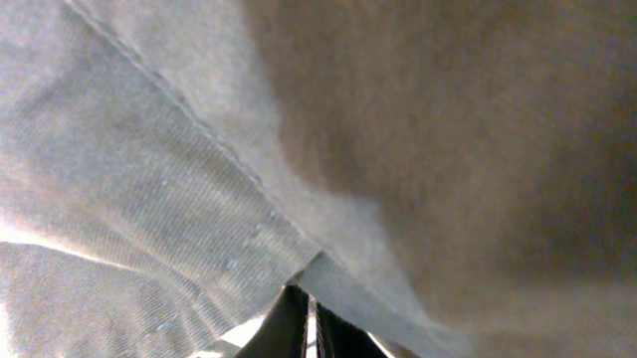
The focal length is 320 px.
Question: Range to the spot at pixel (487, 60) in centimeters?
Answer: 6.7

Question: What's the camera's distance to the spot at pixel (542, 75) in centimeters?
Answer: 6.6

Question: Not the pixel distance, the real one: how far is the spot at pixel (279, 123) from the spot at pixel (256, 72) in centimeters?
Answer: 1.3

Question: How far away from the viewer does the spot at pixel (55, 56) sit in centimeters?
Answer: 7.6

